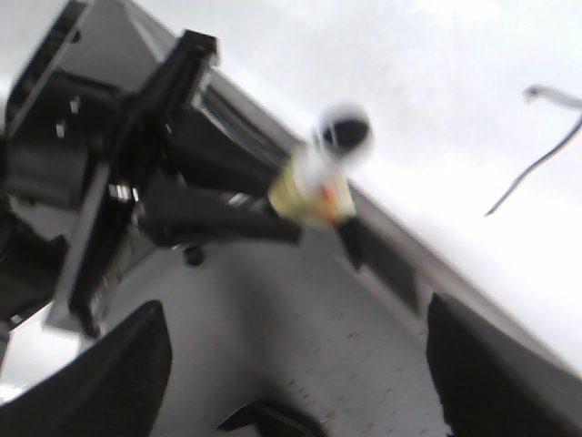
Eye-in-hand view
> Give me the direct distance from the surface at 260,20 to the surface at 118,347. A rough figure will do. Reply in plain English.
Around 37cm, point to point.
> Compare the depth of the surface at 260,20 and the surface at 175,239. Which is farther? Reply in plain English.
It would be the surface at 260,20.
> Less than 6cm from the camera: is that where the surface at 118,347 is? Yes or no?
No
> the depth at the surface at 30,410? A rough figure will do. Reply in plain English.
About 7cm from the camera.
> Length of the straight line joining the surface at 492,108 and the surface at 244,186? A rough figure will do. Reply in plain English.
roughly 15cm
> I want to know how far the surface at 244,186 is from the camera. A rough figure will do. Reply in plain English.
Roughly 20cm.
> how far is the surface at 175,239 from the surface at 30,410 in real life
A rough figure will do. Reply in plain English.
It's about 13cm.
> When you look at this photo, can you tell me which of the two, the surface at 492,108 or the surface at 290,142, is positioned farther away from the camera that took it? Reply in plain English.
My answer is the surface at 290,142.
